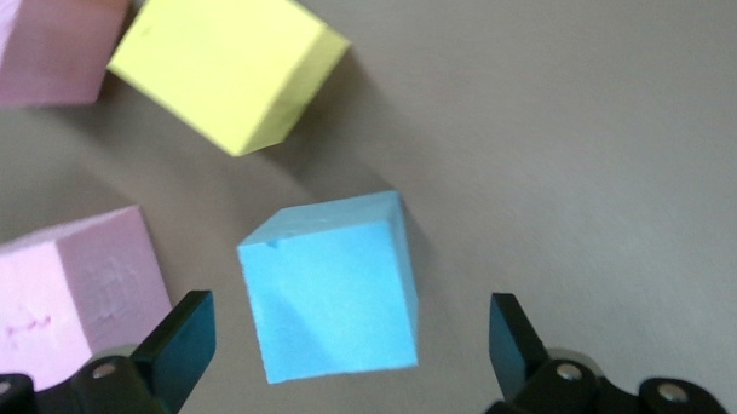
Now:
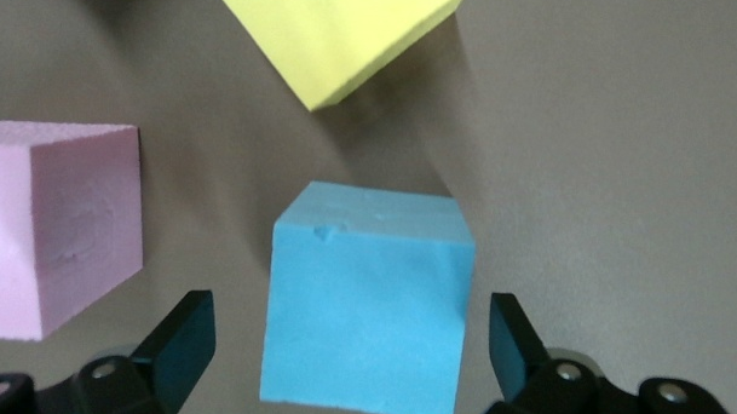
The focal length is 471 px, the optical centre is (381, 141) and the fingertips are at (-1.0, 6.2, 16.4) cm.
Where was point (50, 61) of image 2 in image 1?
[62, 176]
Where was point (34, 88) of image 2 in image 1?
[56, 200]
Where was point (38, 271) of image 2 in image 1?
[85, 331]
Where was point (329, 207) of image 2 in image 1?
[286, 224]
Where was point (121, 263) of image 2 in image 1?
[153, 313]
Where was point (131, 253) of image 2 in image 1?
[159, 304]
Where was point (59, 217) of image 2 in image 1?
[91, 288]
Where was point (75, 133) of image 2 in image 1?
[90, 223]
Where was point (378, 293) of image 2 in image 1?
[329, 277]
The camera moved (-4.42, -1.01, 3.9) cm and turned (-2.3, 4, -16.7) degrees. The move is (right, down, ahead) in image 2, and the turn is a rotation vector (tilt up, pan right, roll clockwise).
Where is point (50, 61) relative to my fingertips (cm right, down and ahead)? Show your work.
In image 1: (62, 176)
Lens distortion: small
Without the rotation = (62, 176) rotated by (2.3, -4, 16.7) degrees = (18, 56)
Shift in x = 18 - 50 = -32 px
Pixels from centre = 18 - 381 = -363 px
Depth = (focal length · move right - pixels from centre · move ahead) / shift = (471 · (-4.42) - (-363) · 3.9) / (-32) = (-2081.82 - (-1415.7)) / (-32) = -666.12 / (-32) = 20.8 cm
Right of the camera ≈ -14.8 cm
Down from the camera ≈ -3.6 cm
Offset = (right, down, depth) - fingertips = (-14.8, -3.6, 20.8) - (-1.0, 6.2, 16.4) = (-13.8, -9.8, 4.4) cm
Between the fingers? no
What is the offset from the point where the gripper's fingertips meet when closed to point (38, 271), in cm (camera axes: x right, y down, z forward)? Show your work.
In image 1: (85, 331)
Lens distortion: small
Without the rotation = (85, 331) rotated by (2.3, -4, 16.7) degrees = (-1, 218)
Shift in y = 218 - 271 = -53 px
Pixels from centre = 218 - 141 = 77 px
Depth = (focal length · move down - pixels from centre · move ahead) / shift = (471 · (-1.01) - 77 · 3.9) / (-53) = (-475.71 - 300.3) / (-53) = -776.01 / (-53) = 14.6 cm
Right of the camera ≈ -10.8 cm
Down from the camera ≈ 4.1 cm
Offset = (right, down, depth) - fingertips = (-10.8, 4.1, 14.6) - (-1.0, 6.2, 16.4) = (-9.8, -2.1, -1.8) cm
Between the fingers? no
